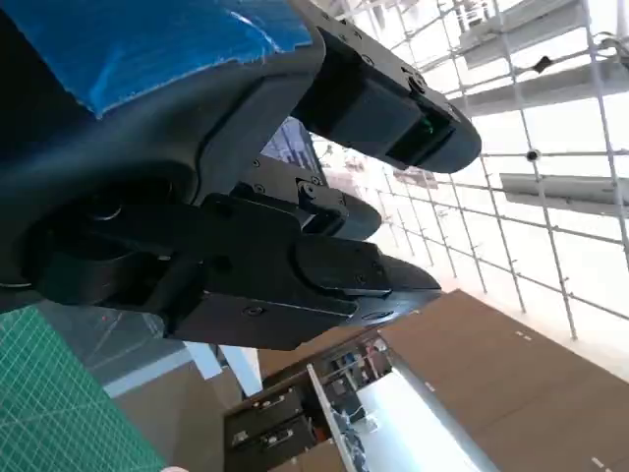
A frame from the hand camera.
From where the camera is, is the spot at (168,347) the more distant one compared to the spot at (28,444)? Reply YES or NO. YES
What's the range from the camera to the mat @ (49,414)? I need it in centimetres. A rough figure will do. 33cm
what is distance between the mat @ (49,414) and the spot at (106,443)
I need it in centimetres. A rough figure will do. 8cm
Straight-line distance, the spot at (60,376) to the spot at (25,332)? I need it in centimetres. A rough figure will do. 5cm
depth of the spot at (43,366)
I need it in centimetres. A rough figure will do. 35cm
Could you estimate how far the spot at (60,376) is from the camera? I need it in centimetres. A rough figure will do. 36cm
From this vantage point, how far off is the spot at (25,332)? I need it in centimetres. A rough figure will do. 34cm
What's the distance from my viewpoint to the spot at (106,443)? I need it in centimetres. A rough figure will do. 39cm
